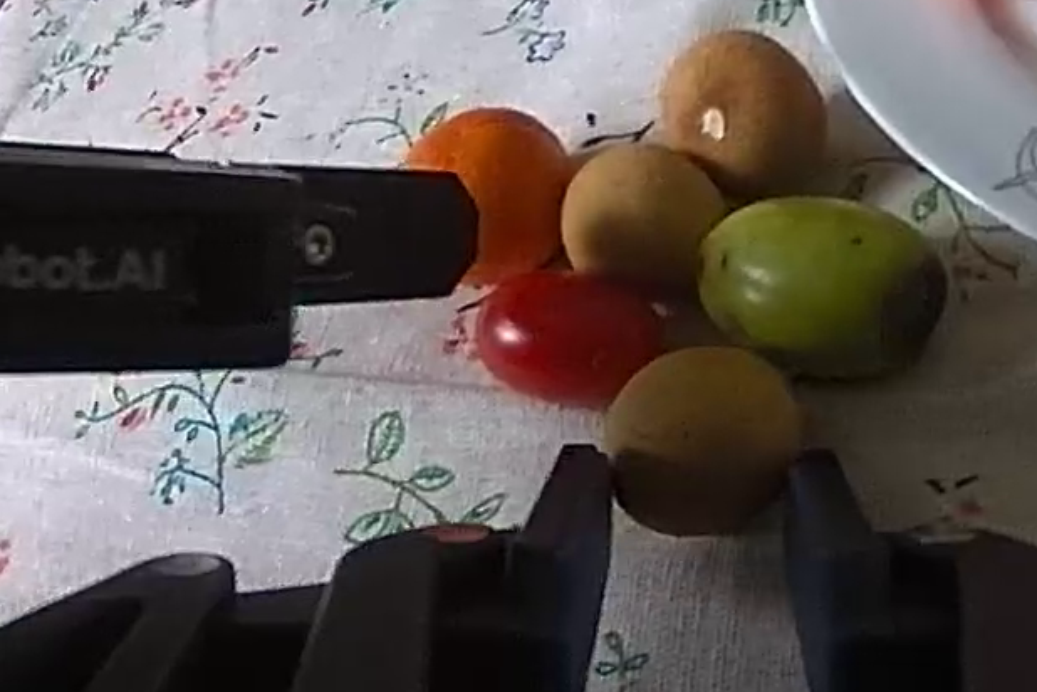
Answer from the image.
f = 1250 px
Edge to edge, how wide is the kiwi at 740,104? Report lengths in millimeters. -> Approximately 30 mm.
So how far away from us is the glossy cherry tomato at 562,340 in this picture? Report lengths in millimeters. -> The camera is 186 mm from the glossy cherry tomato at 562,340.
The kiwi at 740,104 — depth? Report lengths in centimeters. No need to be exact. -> Around 20 cm.
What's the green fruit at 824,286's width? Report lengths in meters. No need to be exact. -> About 0.04 m across.
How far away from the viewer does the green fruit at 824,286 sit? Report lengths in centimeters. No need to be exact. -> 17 cm.
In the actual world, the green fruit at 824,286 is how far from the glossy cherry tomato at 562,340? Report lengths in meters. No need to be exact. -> I'd say 0.04 m.
